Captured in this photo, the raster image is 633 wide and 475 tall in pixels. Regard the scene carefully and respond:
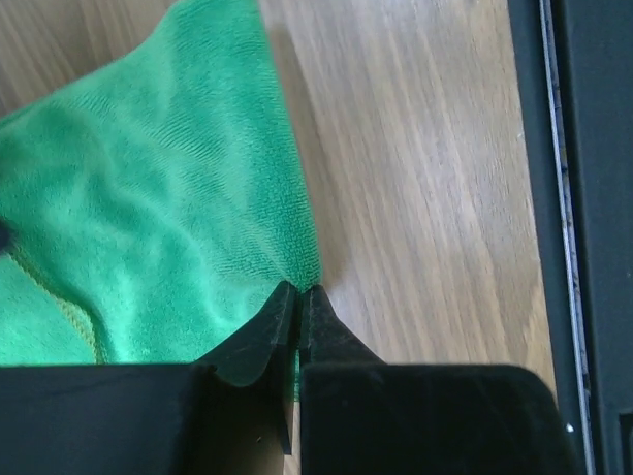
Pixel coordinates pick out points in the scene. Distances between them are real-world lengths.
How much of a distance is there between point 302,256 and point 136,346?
11.2 cm

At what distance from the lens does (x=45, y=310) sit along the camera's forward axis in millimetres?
209

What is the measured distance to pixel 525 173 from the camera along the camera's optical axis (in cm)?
19.1

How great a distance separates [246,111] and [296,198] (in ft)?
0.129

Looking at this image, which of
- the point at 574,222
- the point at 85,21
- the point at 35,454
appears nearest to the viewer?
the point at 35,454

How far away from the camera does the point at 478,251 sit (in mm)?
203

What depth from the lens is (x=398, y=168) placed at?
19.2 cm

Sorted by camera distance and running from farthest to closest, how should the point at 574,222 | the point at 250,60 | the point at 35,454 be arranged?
the point at 574,222 > the point at 250,60 > the point at 35,454

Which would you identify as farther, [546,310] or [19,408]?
[546,310]

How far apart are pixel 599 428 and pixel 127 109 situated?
11.90 inches

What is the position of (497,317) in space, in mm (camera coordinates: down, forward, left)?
(43, 213, -96)

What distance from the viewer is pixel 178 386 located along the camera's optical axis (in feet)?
0.120

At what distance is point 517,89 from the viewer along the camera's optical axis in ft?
0.594

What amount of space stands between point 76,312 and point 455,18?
23.0cm

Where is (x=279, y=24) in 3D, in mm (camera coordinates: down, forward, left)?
(-92, 176, 16)

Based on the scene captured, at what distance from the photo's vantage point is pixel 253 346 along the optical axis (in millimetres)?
86

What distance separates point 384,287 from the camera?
0.686 ft

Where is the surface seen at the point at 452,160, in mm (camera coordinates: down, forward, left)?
(-36, 190, -64)

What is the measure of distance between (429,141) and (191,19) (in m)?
0.112

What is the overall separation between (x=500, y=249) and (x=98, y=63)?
8.22 inches

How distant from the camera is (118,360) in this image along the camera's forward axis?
210mm

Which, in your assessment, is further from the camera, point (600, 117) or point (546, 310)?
point (546, 310)

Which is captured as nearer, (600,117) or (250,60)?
(250,60)
